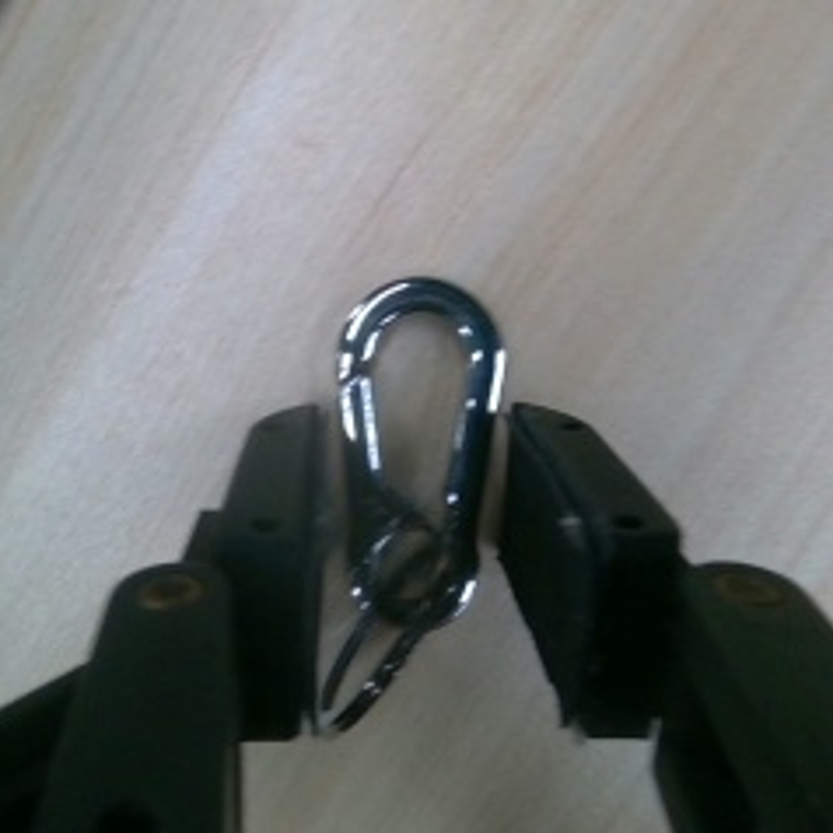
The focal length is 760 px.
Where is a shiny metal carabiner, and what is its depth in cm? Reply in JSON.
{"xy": [411, 554], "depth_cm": 9.4}
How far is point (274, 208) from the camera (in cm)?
10.9
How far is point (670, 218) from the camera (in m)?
0.111
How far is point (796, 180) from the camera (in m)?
0.111
